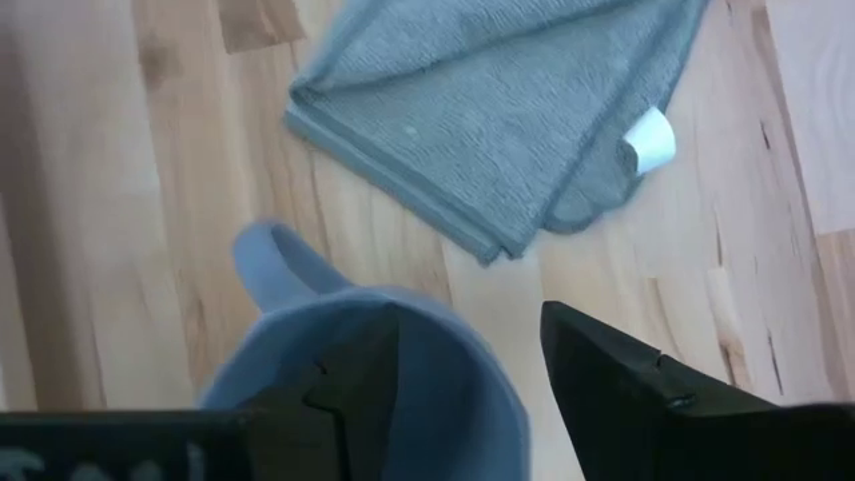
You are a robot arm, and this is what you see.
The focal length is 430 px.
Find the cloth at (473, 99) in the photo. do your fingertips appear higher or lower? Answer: Lower
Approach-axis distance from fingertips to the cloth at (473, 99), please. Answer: Approx. 11.4cm
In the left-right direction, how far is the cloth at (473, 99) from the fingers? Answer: Right by 1.0cm
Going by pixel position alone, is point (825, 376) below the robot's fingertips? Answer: Yes
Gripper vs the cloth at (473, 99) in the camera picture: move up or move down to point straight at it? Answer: Up
